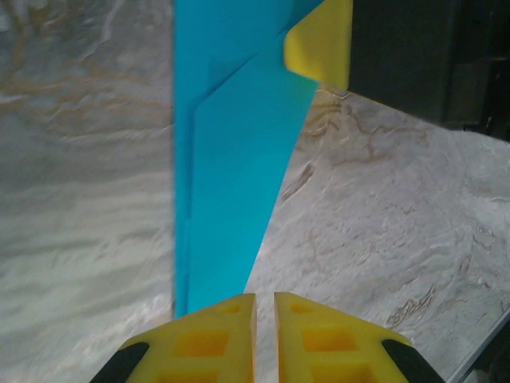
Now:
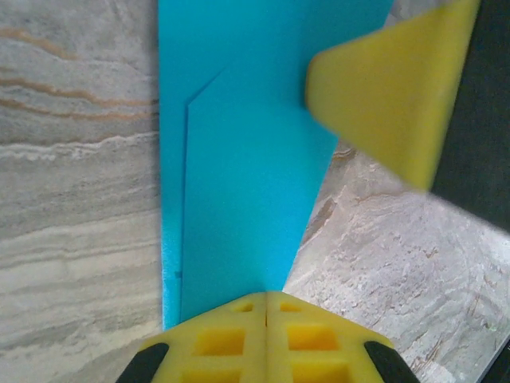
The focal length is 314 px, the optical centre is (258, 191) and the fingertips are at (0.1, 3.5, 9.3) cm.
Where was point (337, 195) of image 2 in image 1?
[315, 160]
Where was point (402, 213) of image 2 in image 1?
[375, 176]
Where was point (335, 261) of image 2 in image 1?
[320, 208]
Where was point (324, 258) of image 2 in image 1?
[310, 205]
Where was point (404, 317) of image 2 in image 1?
[390, 262]
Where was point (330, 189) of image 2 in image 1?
[309, 156]
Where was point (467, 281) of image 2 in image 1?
[454, 239]
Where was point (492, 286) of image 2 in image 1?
[486, 248]
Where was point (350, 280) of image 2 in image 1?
[334, 224]
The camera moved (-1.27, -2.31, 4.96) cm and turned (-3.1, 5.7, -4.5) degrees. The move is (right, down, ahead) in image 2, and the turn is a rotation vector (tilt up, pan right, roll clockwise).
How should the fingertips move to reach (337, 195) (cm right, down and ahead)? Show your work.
Match in image 1: (315, 160)
Lens distortion: small
With the camera's turn undone = (315, 160) rotated by (3.1, -5.7, 4.5) degrees = (286, 147)
Parallax in x = 286 - 337 = -51 px
Pixels from centre = 286 - 258 = 28 px
Depth = (focal length · move right - pixels from centre · move ahead) / parallax = (314 · (-1.27) - 28 · 4.96) / (-51) = (-398.78 - 138.88) / (-51) = -537.66 / (-51) = 10.5 cm
Right of the camera = (x - centre x) · depth / focal length = (337 - 258) · 10.5 / 314 = 2.6 cm
Down from the camera = (y - centre y) · depth / focal length = (195 - 191) · 10.5 / 314 = 0.1 cm
Offset = (right, down, depth) - fingertips = (2.6, 0.1, 10.5) - (0.1, 3.5, 9.3) = (2.5, -3.4, 1.2) cm
If I closed now, would that point be between the fingertips? no
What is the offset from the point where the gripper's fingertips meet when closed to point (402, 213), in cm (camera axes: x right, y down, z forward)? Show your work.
Match in image 1: (375, 176)
Lens distortion: small
With the camera's turn undone = (375, 176) rotated by (3.1, -5.7, 4.5) degrees = (342, 167)
Parallax in x = 342 - 402 = -60 px
Pixels from centre = 342 - 258 = 84 px
Depth = (focal length · move right - pixels from centre · move ahead) / parallax = (314 · (-1.27) - 84 · 4.96) / (-60) = (-398.78 - 416.64) / (-60) = -815.42 / (-60) = 13.6 cm
Right of the camera = (x - centre x) · depth / focal length = (402 - 258) · 13.6 / 314 = 6.2 cm
Down from the camera = (y - centre y) · depth / focal length = (213 - 191) · 13.6 / 314 = 1.0 cm
Offset = (right, down, depth) - fingertips = (6.2, 1.0, 13.6) - (0.1, 3.5, 9.3) = (6.1, -2.5, 4.3) cm
If I closed now, would that point be between the fingertips? no
